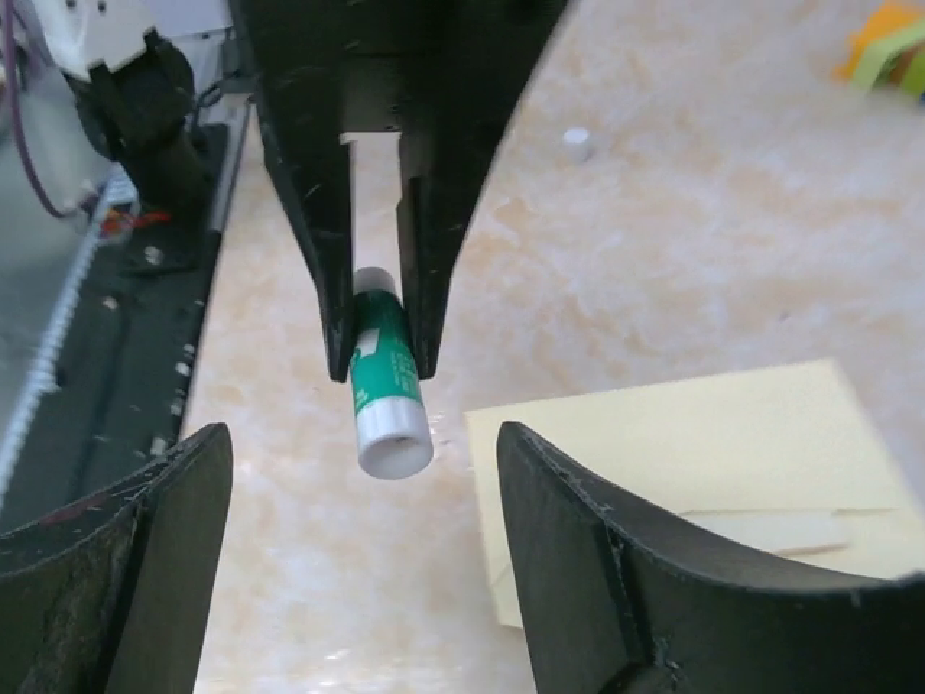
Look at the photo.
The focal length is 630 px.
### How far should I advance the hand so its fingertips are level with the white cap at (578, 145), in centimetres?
37.9 centimetres.

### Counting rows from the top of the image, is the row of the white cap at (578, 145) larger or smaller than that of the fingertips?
The row number is smaller for the white cap at (578, 145).

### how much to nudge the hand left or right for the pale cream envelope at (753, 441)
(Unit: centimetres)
Around 21.4 centimetres right.

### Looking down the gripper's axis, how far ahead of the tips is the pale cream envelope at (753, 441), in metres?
Close to 0.106 metres.

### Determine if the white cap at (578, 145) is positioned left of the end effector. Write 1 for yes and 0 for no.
0

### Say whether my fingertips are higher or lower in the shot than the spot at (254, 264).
In the shot, the fingertips appear lower than the spot at (254, 264).

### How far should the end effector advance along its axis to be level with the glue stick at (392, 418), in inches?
Still 0.3 inches.

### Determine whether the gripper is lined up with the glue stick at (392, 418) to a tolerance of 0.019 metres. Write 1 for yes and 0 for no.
1

